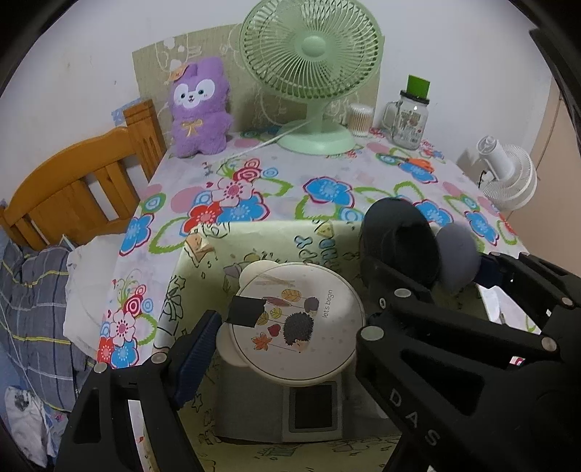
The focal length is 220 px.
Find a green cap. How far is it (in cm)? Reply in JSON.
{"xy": [418, 86], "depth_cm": 32.4}
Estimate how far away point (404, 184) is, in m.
0.343
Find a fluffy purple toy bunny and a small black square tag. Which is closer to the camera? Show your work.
Fluffy purple toy bunny: at (198, 109), depth ≈ 33.5 cm
Small black square tag: at (245, 311), depth ≈ 11.4 cm
Comparison: 11.4 < 33.5
Closer to the camera: small black square tag
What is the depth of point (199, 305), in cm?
13.3
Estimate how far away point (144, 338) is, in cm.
18.2
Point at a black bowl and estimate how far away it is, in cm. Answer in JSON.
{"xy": [399, 239], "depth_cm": 11.9}
